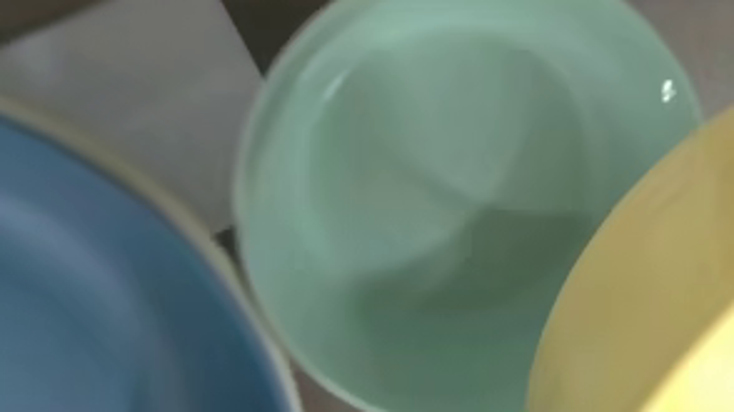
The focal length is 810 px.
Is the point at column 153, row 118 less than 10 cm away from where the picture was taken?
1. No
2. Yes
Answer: 1. No
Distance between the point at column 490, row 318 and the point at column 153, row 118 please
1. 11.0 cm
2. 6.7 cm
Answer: 1. 11.0 cm
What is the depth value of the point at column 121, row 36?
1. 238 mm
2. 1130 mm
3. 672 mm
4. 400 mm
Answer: 1. 238 mm
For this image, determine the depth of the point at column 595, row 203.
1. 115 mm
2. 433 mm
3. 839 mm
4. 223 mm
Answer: 4. 223 mm
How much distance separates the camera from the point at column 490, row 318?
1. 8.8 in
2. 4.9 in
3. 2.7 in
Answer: 1. 8.8 in
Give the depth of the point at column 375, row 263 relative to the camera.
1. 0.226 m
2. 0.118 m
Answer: 1. 0.226 m
